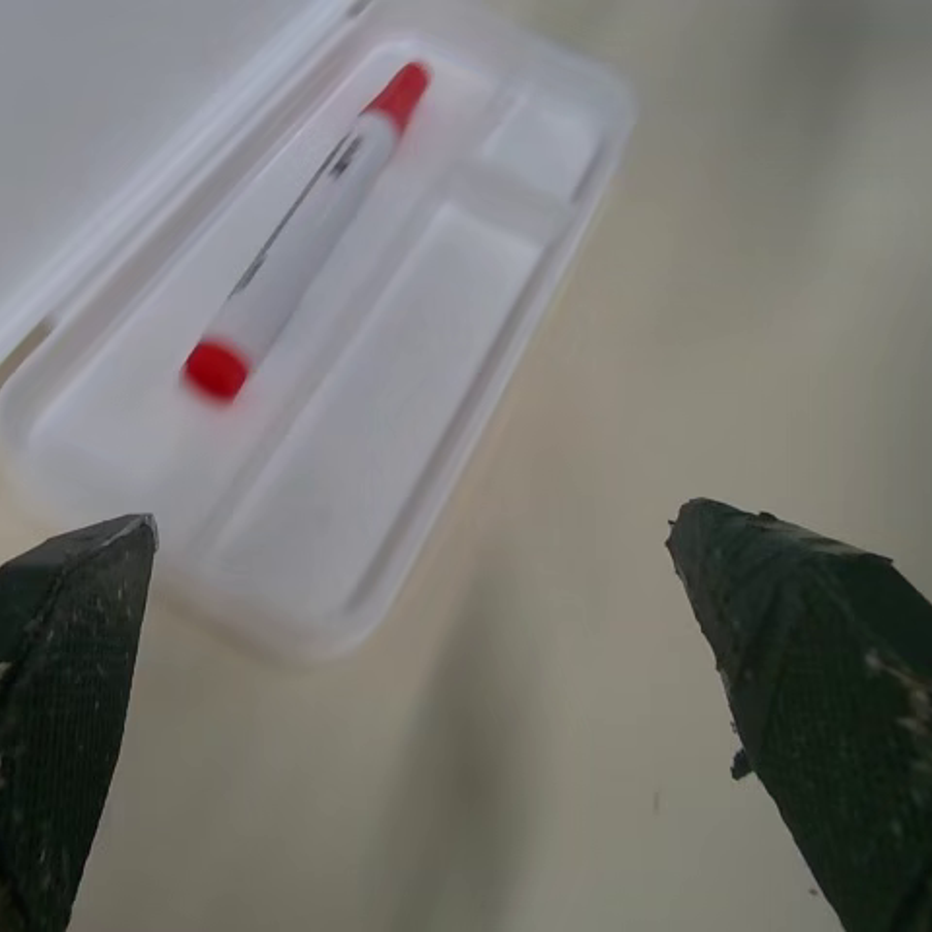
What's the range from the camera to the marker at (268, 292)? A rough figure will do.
8 inches
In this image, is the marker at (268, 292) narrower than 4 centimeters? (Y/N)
Y
